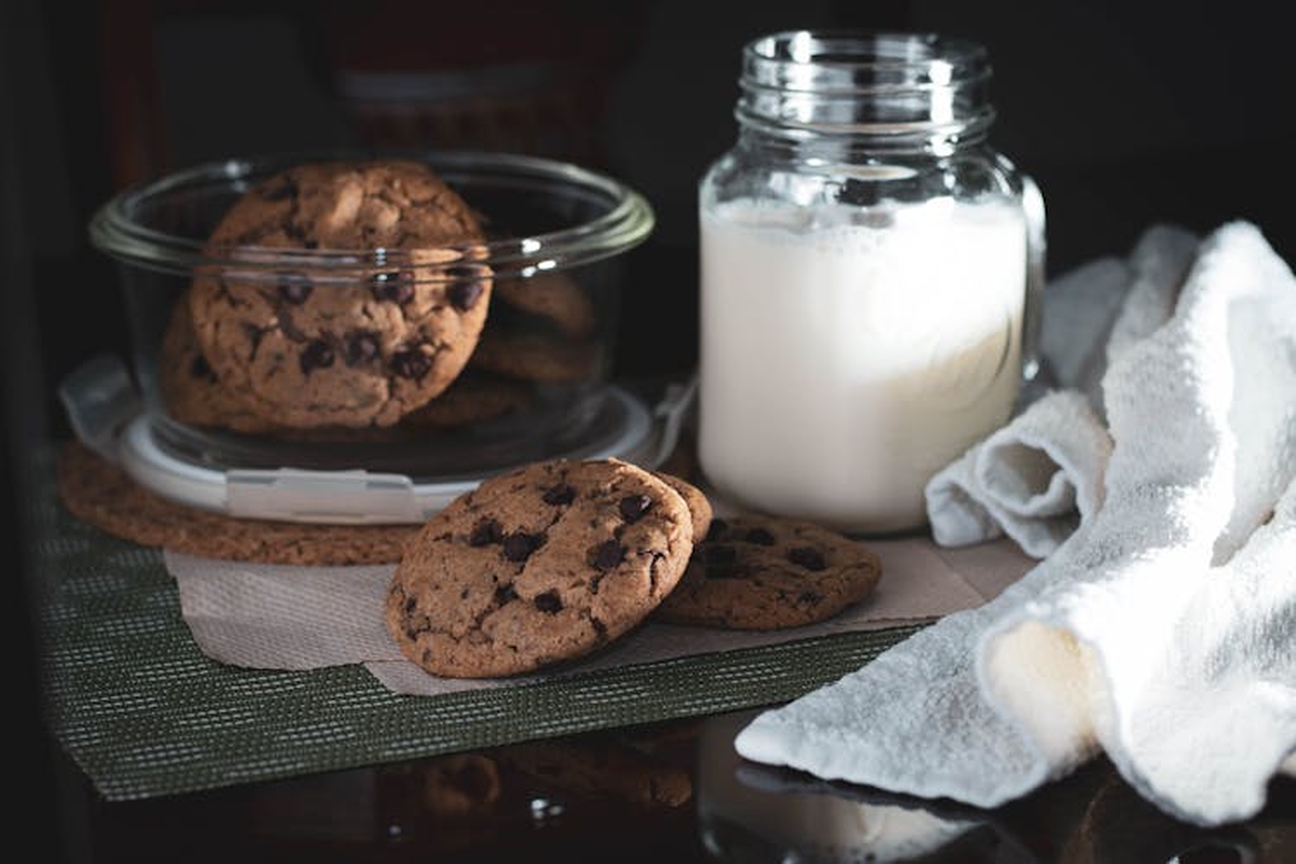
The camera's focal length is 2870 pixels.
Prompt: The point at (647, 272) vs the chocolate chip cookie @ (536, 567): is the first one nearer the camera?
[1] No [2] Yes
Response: 1

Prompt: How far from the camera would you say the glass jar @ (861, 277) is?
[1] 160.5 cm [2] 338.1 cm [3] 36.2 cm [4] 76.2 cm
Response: 4

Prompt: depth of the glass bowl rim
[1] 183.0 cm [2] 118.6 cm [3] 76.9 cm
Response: 3

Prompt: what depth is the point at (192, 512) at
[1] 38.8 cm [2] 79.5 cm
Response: 2

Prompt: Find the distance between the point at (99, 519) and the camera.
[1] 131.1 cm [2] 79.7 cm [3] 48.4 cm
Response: 2

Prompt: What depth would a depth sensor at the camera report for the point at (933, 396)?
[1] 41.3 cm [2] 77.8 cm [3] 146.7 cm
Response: 2

